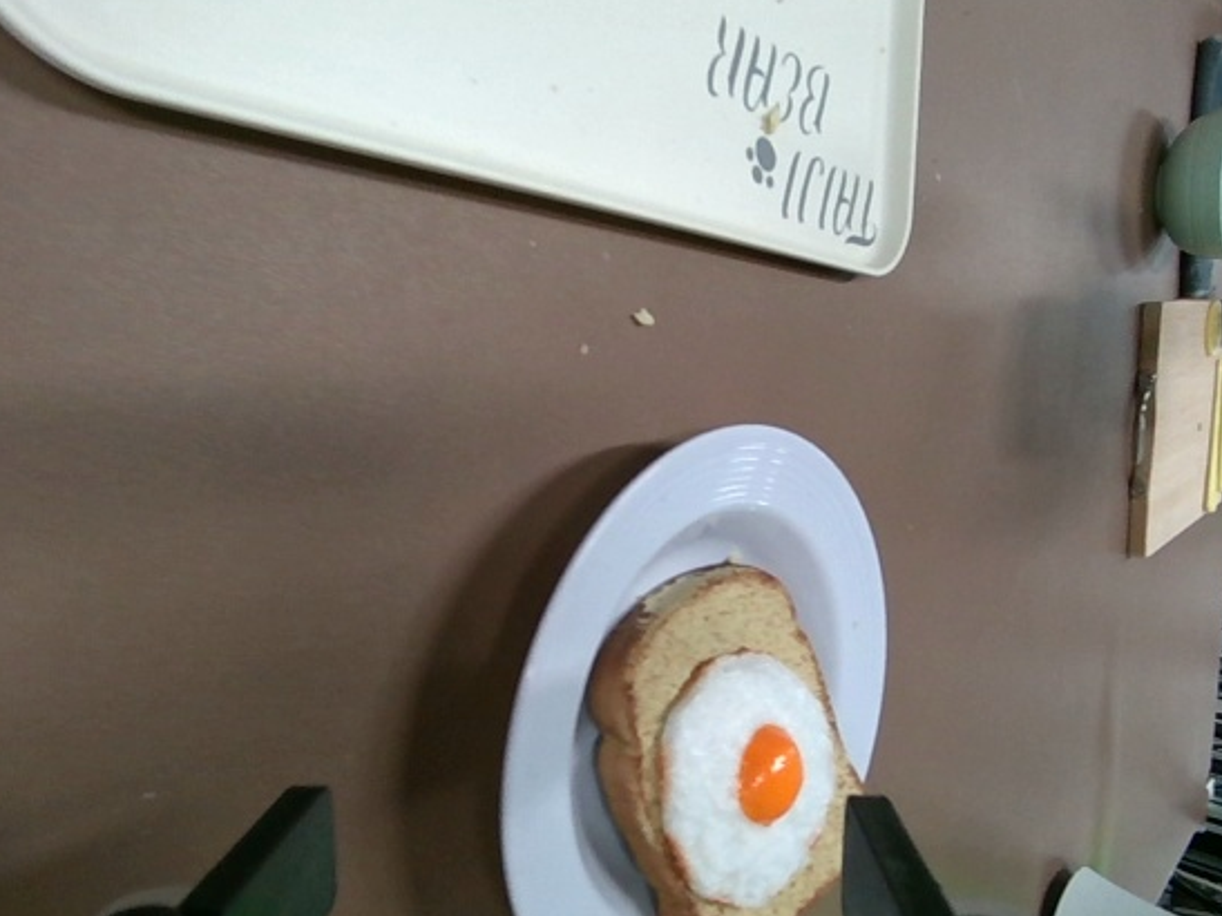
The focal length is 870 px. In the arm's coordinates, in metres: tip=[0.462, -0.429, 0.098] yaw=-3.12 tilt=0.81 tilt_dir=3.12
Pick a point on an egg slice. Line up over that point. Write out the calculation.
Egg slice: at (736, 774)
Where the gripper would land: (325, 715)
Error right in the image ≈ 0.127 m
Error up in the image ≈ -0.046 m
Image right, in the arm's axes = (cos(yaw), sin(yaw)) = (cos(-3.12), sin(-3.12)) = (-1.000, -0.022)
Image up, in the arm's axes = (-sin(yaw), cos(yaw)) = (0.022, -1.000)
Move = error right × image right + error up × image up = 0.127 × (-1.000, -0.022) + (-0.046) × (0.022, -1.000) = (-0.128, 0.043) m
Goal = tip + move = (0.462, -0.429) + (-0.128, 0.043) = (0.334, -0.386) m
Distance to move = √((-0.128)² + 0.043²) = 0.135 m
Already lined up (within 0.02 m)? 0.135 ≥ 0.02, so no
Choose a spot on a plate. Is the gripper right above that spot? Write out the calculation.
Plate: at (816, 528)
Where the gripper would land: (325, 715)
Error right in the image ≈ 0.196 m
Error up in the image ≈ 0.033 m
Image right, in the arm's axes = (cos(yaw), sin(yaw)) = (cos(-3.12), sin(-3.12)) = (-1.000, -0.022)
Image up, in the arm's axes = (-sin(yaw), cos(yaw)) = (0.022, -1.000)
Move = error right × image right + error up × image up = 0.196 × (-1.000, -0.022) + 0.033 × (0.022, -1.000) = (-0.195, -0.037) m
Goal = tip + move = (0.462, -0.429) + (-0.195, -0.037) = (0.267, -0.466) m
Distance to move = √((-0.195)² + (-0.037)²) = 0.198 m
Lined up (within 0.02 m)? 0.198 ≥ 0.02, so no
